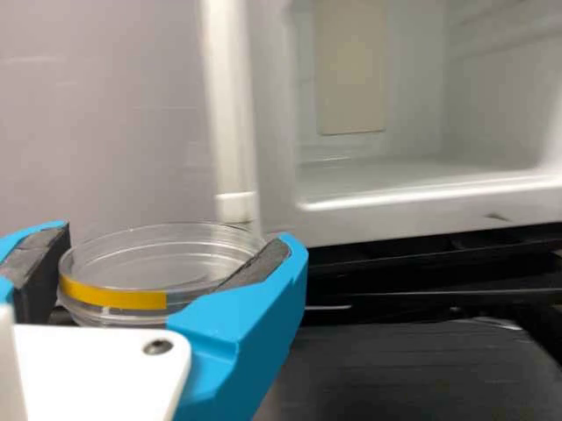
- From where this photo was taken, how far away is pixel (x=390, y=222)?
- 30.8 centimetres from the camera.
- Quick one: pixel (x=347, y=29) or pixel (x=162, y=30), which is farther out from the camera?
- Farther: pixel (x=347, y=29)
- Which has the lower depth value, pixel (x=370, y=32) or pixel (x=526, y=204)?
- The nearer one is pixel (x=526, y=204).
